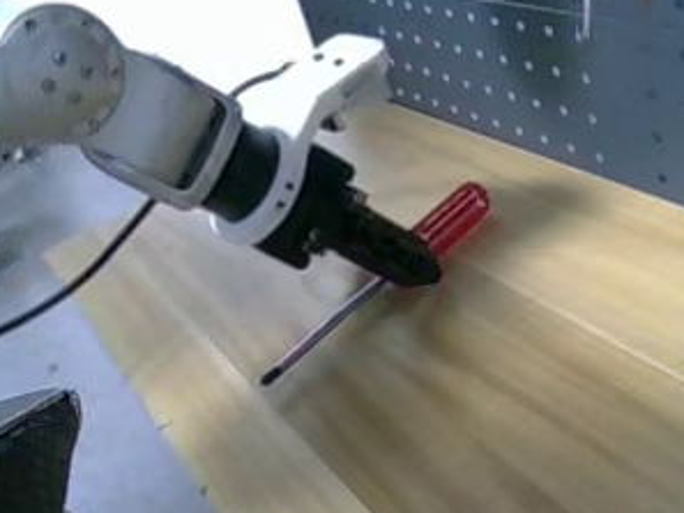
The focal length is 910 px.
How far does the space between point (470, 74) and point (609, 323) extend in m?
0.228

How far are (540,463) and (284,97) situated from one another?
20.9 centimetres

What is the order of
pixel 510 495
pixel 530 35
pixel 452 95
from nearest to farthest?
pixel 510 495, pixel 530 35, pixel 452 95

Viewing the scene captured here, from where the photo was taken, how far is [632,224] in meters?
0.488

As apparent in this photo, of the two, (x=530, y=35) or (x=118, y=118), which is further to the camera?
(x=530, y=35)

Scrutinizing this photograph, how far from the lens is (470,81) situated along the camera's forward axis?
0.603 m

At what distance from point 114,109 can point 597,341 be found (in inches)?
9.47

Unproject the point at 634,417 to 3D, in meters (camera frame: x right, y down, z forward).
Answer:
(0.121, 0.067, 0.376)

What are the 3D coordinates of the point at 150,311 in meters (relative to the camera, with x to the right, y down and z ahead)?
(-0.126, 0.037, 0.597)

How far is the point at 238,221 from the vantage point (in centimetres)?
45.4

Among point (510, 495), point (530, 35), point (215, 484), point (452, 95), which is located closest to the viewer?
point (510, 495)

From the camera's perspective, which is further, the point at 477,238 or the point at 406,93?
the point at 406,93

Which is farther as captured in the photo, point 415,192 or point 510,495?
point 415,192

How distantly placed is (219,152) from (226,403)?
140 mm

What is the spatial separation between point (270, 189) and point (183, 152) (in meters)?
0.045

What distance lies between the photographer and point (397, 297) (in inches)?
19.99

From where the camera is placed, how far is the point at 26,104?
37.6 centimetres

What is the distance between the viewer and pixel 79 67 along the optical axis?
0.382 metres

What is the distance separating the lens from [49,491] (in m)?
0.089

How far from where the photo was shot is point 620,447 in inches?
14.40

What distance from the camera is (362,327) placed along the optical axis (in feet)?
1.632

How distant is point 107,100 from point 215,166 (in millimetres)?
60

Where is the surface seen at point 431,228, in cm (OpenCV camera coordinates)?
(5.0, -1.4, 52.1)
